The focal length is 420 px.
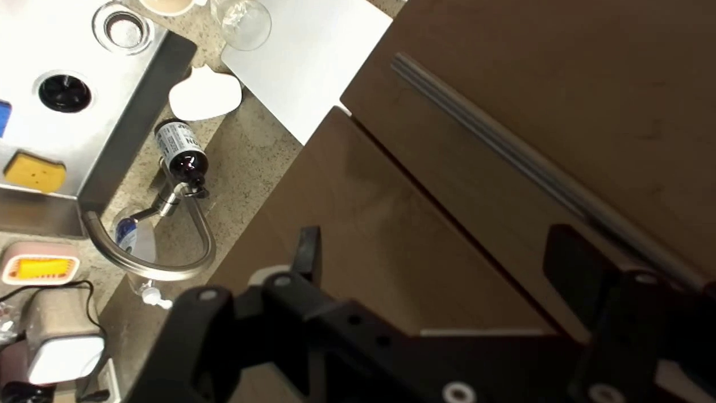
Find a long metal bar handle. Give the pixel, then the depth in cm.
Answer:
[504, 144], 19.8 cm

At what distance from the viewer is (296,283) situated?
114 millimetres

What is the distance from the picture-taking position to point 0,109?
80.4 cm

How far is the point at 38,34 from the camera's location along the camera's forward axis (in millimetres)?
779

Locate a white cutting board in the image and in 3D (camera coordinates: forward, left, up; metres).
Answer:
(311, 53), at (0.705, 0.079, 0.251)

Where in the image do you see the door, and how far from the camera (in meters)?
(538, 70), 0.198 meters

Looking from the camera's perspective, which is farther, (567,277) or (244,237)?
(244,237)

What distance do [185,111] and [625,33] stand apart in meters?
0.81

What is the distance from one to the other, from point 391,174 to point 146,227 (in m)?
0.81

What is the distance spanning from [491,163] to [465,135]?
0.87 inches

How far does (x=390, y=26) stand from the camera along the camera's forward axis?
0.26 m

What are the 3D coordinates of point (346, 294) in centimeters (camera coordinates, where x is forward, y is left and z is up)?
(25.1, 0.7, -5.6)

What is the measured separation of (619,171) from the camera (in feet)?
0.56

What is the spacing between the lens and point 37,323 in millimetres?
896

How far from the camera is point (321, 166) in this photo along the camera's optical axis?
282 mm

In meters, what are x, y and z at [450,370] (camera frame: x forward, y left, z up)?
(0.074, -0.016, -0.030)

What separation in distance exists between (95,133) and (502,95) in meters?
1.00

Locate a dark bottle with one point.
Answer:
[182, 156]

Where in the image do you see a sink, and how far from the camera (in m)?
(135, 104), 0.916 m

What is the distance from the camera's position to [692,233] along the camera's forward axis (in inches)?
5.98

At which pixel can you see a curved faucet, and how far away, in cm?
(152, 271), 63.6 cm

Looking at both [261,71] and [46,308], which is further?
[46,308]

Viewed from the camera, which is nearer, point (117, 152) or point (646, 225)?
point (646, 225)
